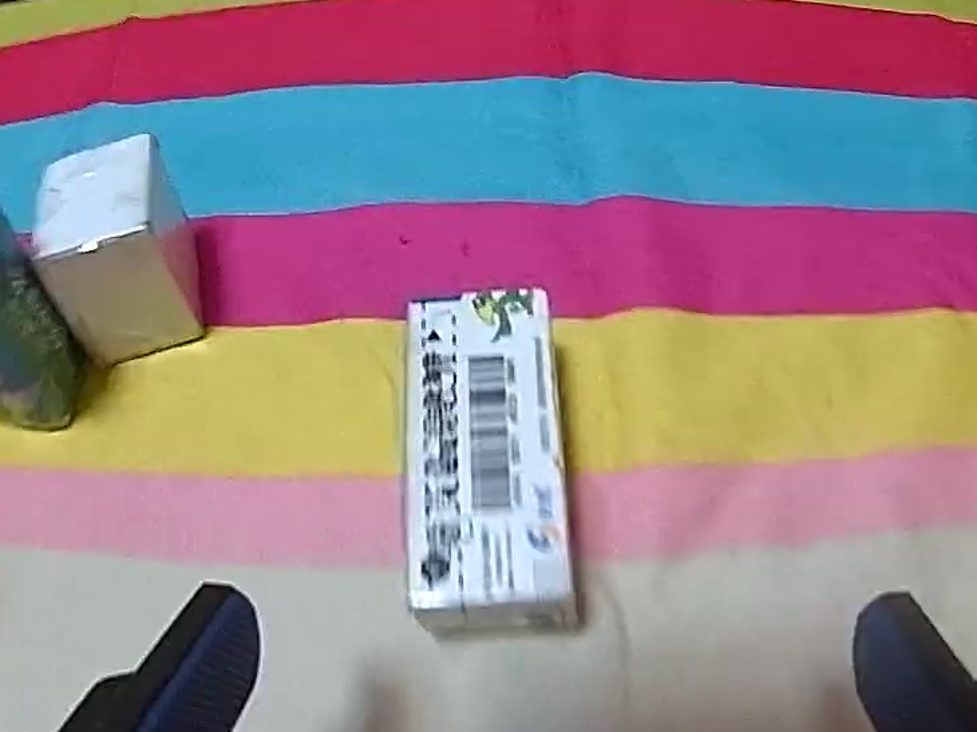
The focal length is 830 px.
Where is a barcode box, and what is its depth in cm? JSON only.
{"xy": [482, 410], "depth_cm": 17.2}
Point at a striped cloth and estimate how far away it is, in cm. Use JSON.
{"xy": [929, 97], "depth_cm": 28.5}
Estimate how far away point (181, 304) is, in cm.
19.8
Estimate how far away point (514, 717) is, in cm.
16.1
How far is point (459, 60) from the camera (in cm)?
28.3
